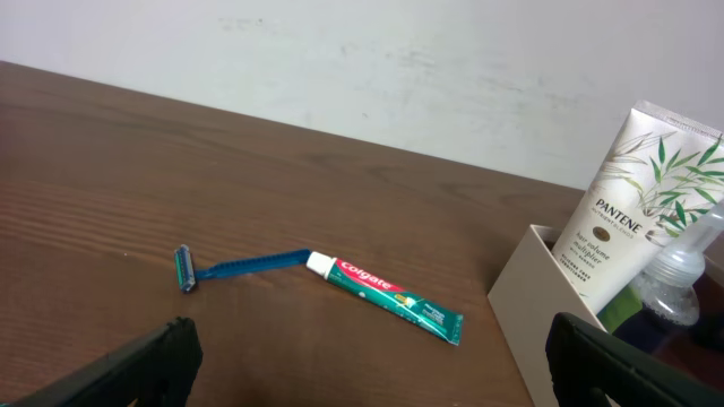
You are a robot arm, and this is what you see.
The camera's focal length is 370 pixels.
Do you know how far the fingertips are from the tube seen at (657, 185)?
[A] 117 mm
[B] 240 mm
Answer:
B
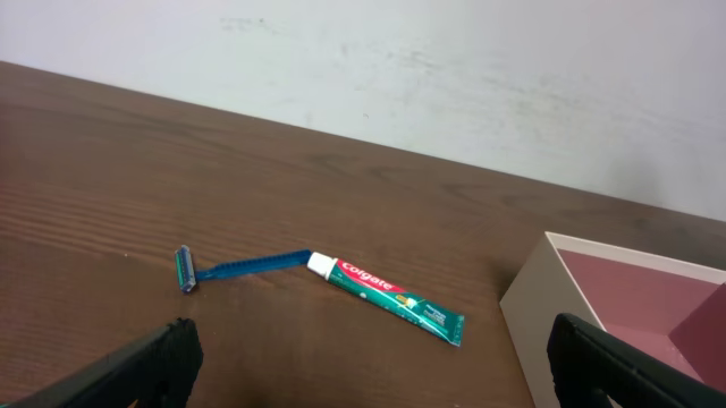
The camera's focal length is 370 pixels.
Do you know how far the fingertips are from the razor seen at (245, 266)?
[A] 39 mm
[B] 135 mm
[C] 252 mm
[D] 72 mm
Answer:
C
